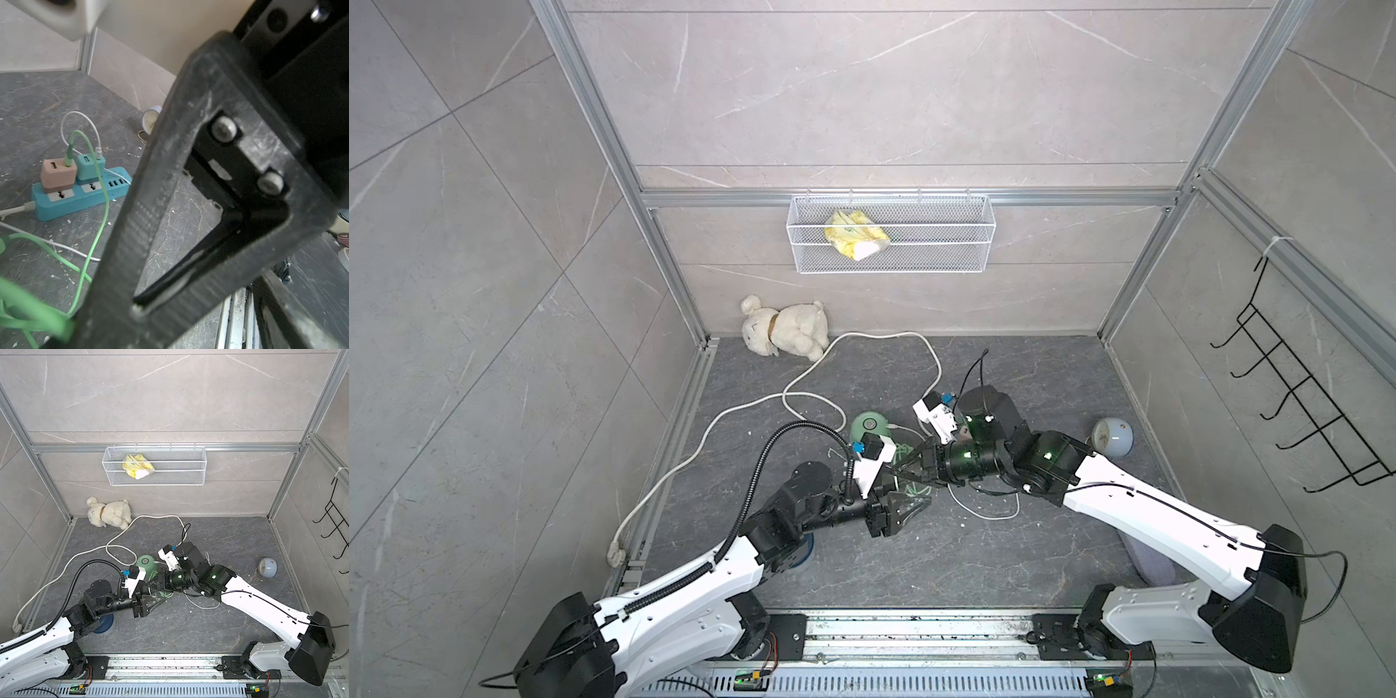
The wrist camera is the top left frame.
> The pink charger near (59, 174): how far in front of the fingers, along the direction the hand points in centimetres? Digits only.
19.1
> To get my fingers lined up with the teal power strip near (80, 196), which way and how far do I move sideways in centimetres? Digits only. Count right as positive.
-18.2
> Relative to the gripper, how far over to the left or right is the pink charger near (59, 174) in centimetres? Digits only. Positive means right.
-19.4
